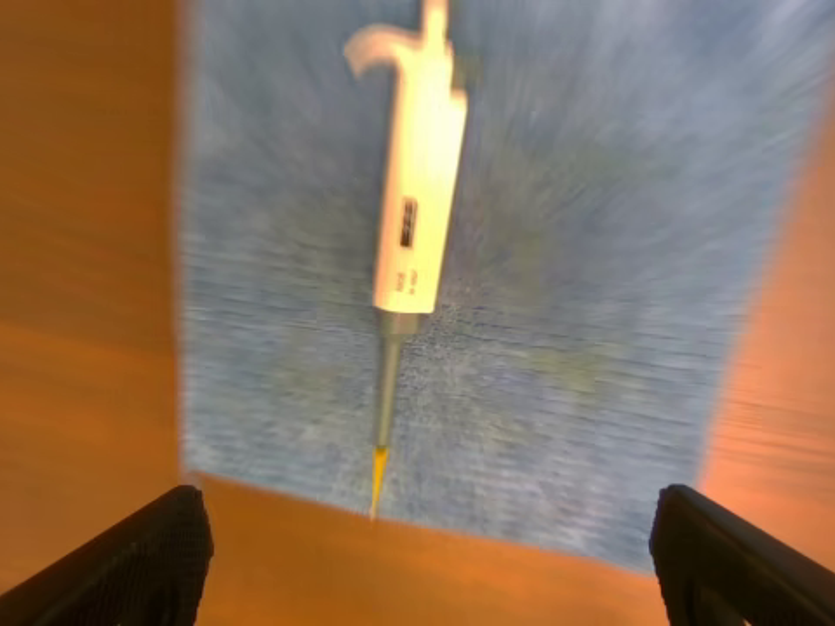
1. For alignment with the cloth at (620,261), what lateral step should the arm take?
right 8.7 cm
2. The cloth — how far ahead of the fingertips along the approach axis?
19.3 cm
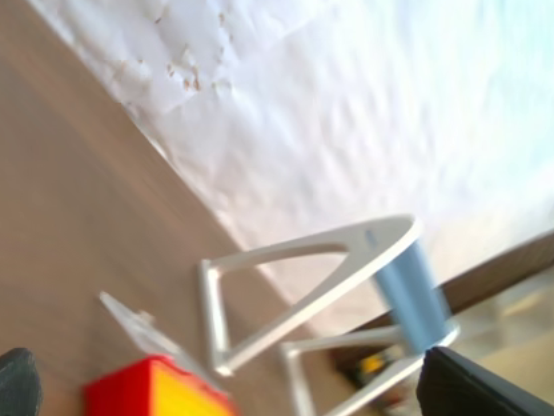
3. For alignment with the tip box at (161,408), what lateral step should the arm take?
left 4.5 cm
4. The tip box — how far ahead of the fingertips along the approach axis?
12.1 cm
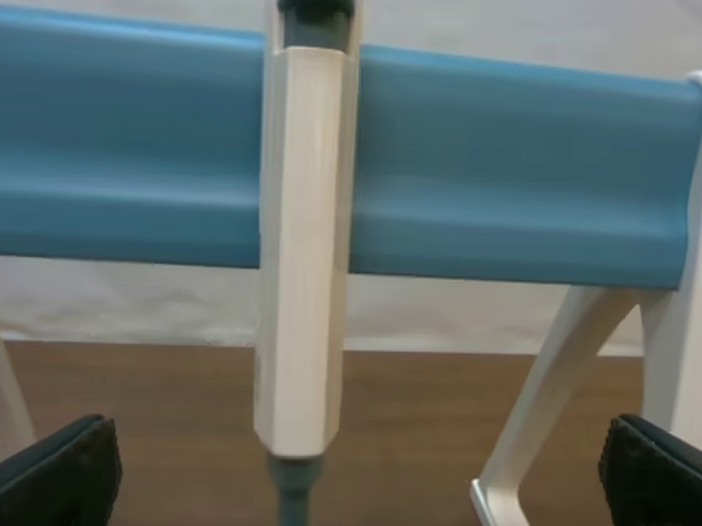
5. For alignment with the pipette at (303,222), what lateral step should the arm take?
left 1.6 cm
6. The pipette at (303,222) — how far ahead of the fingertips along the approach axis?
5.3 cm
